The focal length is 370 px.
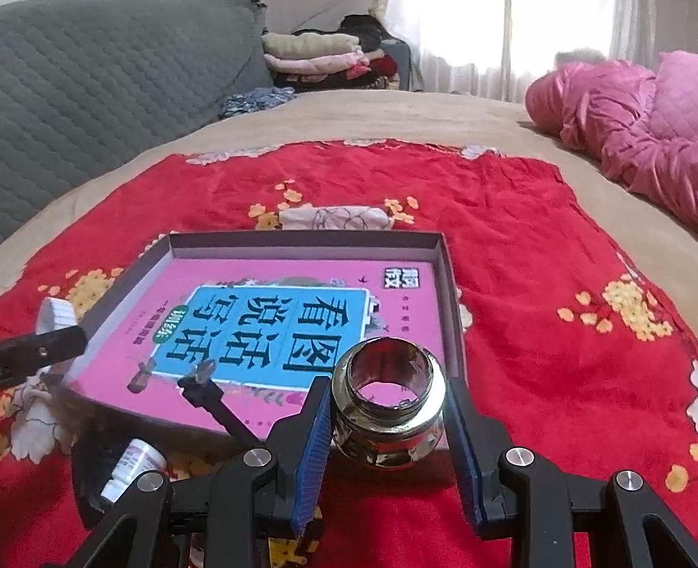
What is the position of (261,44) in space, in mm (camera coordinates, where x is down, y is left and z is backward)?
(-1225, 486, -1573)

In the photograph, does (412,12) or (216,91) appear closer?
(216,91)

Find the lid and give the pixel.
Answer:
(56,312)

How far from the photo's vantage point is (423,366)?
119 mm

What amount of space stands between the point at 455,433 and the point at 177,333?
26.2 centimetres

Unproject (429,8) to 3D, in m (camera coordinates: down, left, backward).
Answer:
(-2.016, -0.517, -2.090)

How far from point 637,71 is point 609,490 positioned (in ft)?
3.625

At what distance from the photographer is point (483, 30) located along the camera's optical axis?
2.081 metres

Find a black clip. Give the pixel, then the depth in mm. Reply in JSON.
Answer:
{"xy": [208, 395], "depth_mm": 148}

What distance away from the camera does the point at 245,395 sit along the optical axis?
0.231 meters

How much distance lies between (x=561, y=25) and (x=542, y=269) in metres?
2.831

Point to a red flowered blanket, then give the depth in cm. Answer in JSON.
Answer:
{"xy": [518, 271], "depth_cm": 34.0}

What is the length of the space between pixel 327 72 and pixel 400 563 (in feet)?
6.493

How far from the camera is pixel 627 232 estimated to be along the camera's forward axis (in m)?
0.421

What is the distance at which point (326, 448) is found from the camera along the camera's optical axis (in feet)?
0.335

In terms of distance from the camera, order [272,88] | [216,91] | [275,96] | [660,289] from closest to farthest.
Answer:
[660,289] < [216,91] < [275,96] < [272,88]

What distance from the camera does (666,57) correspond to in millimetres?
554

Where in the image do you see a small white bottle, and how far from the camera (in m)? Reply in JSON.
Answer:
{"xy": [134, 465], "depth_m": 0.173}

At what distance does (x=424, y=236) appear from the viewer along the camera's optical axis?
0.343m

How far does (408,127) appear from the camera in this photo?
2.980 ft

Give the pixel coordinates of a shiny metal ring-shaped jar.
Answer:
(390, 401)

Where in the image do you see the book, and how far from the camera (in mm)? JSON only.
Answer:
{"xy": [279, 324], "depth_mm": 288}

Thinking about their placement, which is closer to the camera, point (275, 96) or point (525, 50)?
point (275, 96)
